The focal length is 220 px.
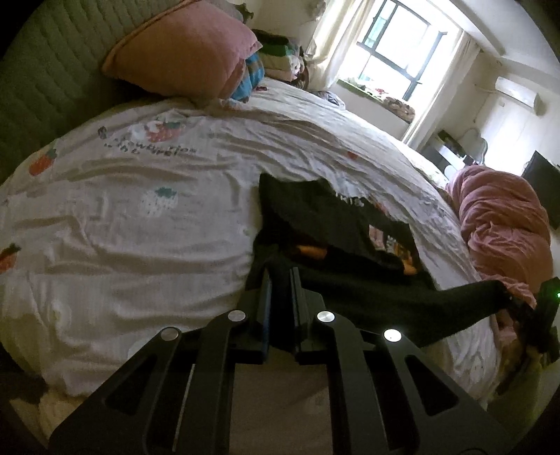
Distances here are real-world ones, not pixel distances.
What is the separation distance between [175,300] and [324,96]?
2529 mm

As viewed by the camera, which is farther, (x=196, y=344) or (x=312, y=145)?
(x=312, y=145)

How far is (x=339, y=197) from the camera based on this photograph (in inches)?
18.63

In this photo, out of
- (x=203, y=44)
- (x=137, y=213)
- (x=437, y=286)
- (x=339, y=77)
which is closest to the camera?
(x=137, y=213)

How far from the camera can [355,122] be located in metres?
1.321

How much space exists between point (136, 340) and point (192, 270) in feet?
0.352

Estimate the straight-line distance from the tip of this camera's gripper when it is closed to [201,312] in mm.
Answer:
117

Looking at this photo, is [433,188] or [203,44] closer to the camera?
[203,44]

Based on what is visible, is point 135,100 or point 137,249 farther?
point 135,100

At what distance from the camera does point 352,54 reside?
2.413 m

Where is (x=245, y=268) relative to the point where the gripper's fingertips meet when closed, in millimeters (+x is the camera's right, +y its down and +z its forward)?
(-43, 23, 137)

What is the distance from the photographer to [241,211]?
345mm

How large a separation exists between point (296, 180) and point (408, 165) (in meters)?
0.993

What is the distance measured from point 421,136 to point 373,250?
3004 mm

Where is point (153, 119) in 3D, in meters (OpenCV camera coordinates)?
(-0.315, -0.259, 0.427)

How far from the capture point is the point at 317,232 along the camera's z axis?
338 millimetres

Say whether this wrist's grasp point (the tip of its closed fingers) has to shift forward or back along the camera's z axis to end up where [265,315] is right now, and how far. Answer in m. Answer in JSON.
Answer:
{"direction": "back", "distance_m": 0.053}

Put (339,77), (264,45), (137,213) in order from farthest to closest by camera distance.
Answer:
(339,77)
(264,45)
(137,213)

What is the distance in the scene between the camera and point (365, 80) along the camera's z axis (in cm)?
260.6

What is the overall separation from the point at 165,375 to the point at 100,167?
1.270 feet

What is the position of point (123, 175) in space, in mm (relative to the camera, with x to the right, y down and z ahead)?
(-261, -79, 287)

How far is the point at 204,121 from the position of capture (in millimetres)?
513

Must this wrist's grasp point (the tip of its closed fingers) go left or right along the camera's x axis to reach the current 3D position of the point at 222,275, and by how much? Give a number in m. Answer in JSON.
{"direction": "left", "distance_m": 0.068}

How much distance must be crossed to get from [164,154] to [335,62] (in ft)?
8.196

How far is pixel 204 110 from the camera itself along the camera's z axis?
55.4cm

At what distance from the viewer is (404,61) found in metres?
2.317

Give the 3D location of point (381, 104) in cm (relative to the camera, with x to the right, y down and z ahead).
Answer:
(139.1, -161.8, 238.4)
